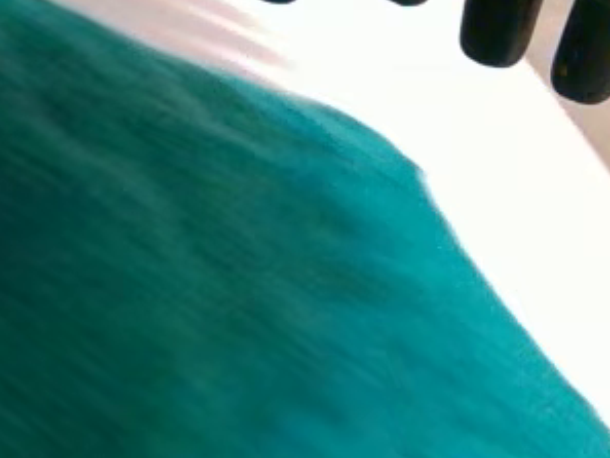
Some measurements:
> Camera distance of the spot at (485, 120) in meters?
0.614
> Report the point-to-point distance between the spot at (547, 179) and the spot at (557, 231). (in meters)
0.069
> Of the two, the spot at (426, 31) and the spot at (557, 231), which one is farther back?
spot at (426, 31)
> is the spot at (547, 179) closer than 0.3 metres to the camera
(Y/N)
N
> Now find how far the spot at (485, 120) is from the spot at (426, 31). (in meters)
0.093
